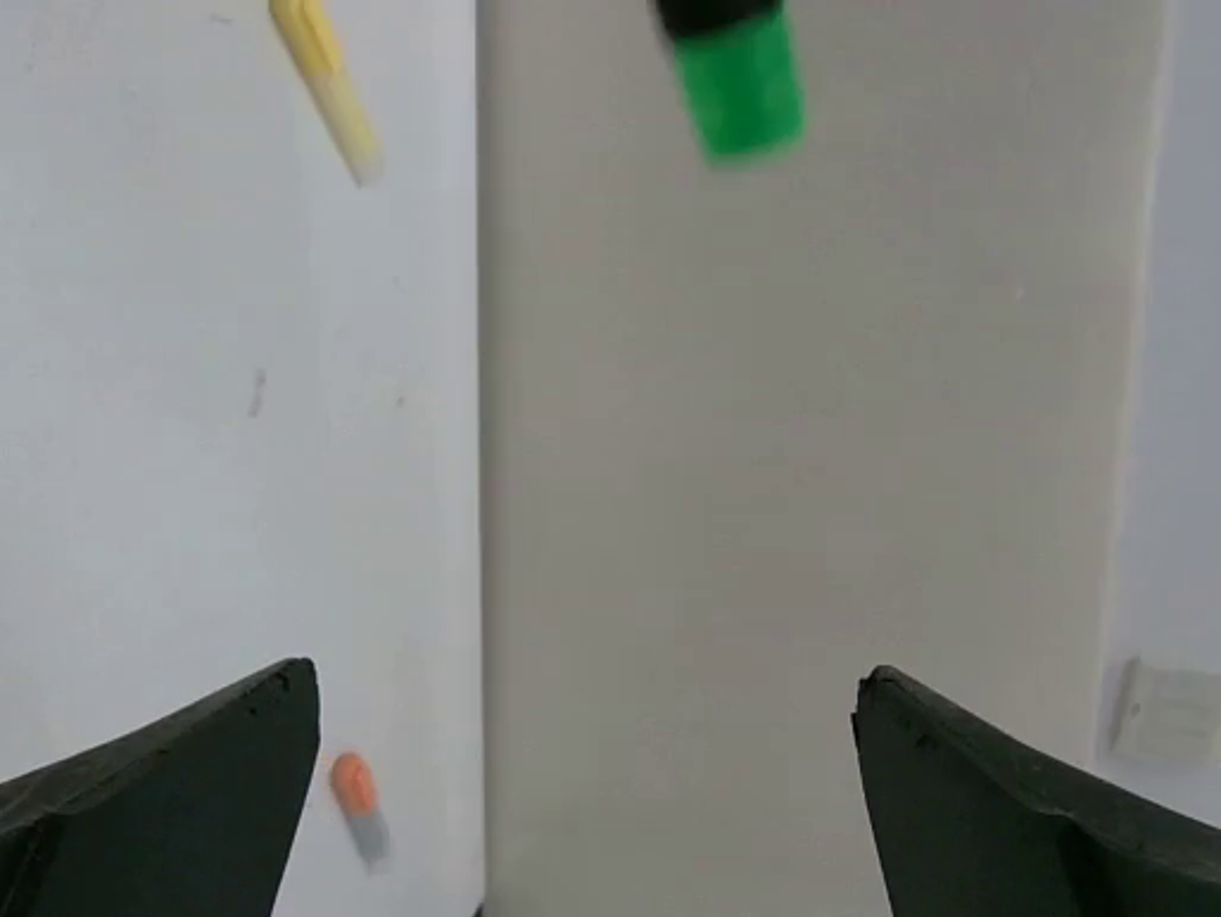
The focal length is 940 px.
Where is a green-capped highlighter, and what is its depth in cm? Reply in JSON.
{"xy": [732, 46], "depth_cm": 20.0}
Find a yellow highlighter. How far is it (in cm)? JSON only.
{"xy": [317, 53], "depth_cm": 49.6}
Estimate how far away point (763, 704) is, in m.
0.815
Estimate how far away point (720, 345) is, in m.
0.736
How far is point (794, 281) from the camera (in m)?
0.707
